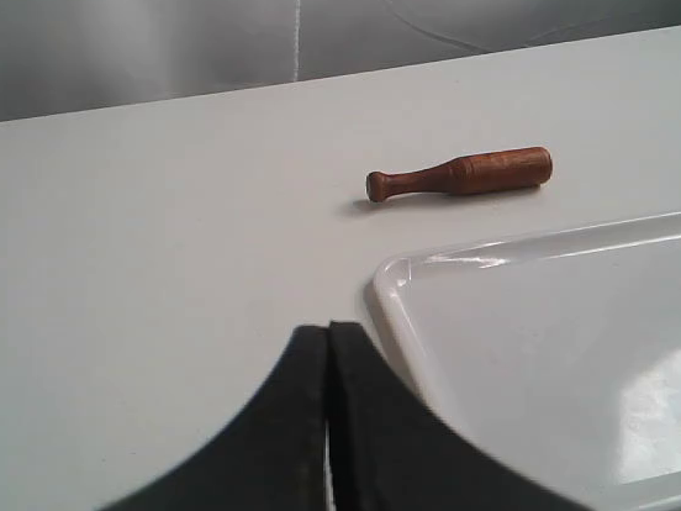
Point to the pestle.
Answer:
(462, 173)
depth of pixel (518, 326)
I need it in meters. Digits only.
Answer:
0.355
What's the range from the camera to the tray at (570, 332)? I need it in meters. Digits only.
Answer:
0.351
